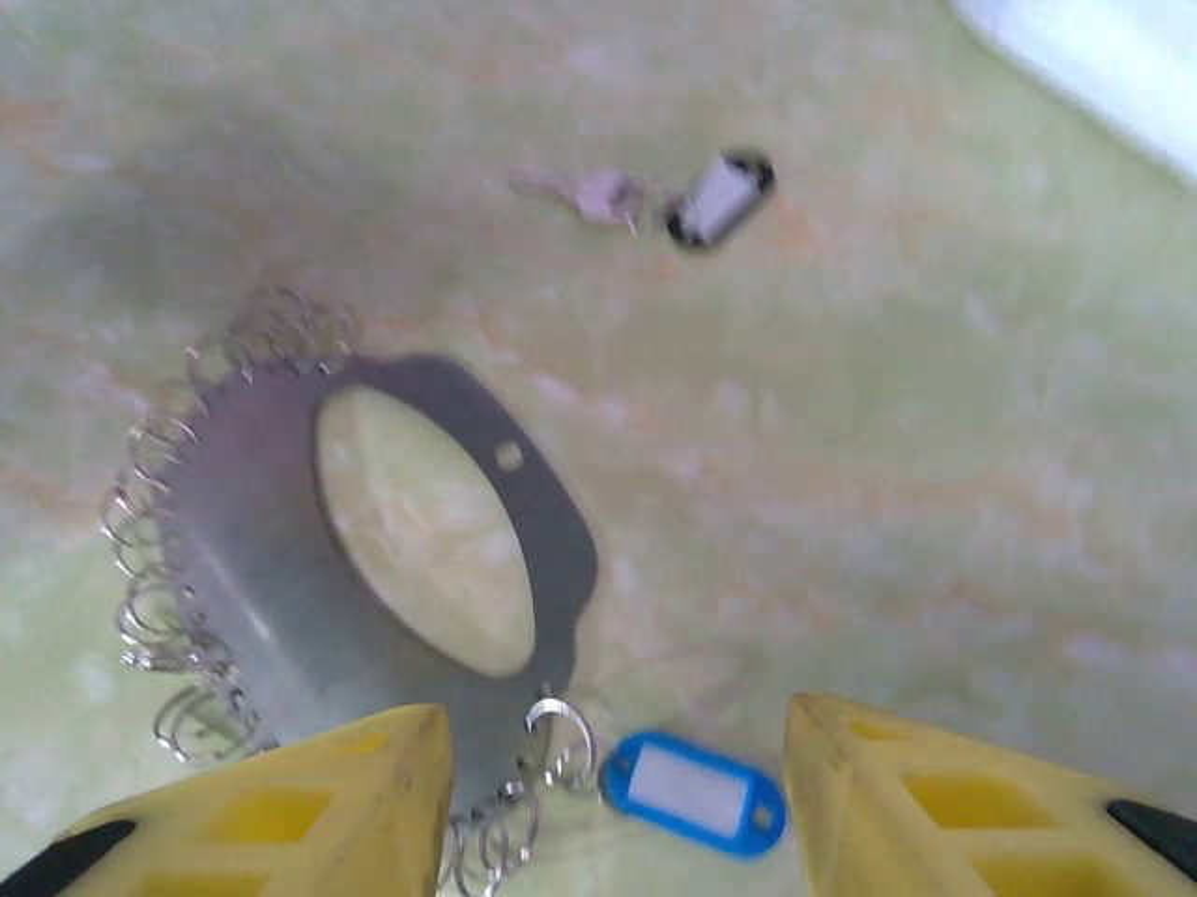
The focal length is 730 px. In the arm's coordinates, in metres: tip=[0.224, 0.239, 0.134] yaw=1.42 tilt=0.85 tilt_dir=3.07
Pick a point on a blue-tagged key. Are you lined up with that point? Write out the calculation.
Blue-tagged key: at (692, 791)
Where the gripper would land if lowered vertically: (660, 752)
Offset right in the image ≈ 0.009 m
Offset up in the image ≈ -0.011 m
Image right, in the arm's axes = (cos(yaw), sin(yaw)) = (cos(1.42), sin(1.42)) = (0.150, 0.989)
Image up, in the arm's axes = (-sin(yaw), cos(yaw)) = (-0.989, 0.150)
Move = offset right × image right + offset up × image up = 0.009 × (0.150, 0.989) + (-0.011) × (-0.989, 0.150) = (0.012, 0.007) m
Goal = tip + move = (0.224, 0.239) + (0.012, 0.007) = (0.236, 0.246) m
Length of the move = √(0.012² + 0.007²) = 0.014 m
Lined up (within 0.02 m)? 0.014 < 0.02, so yes
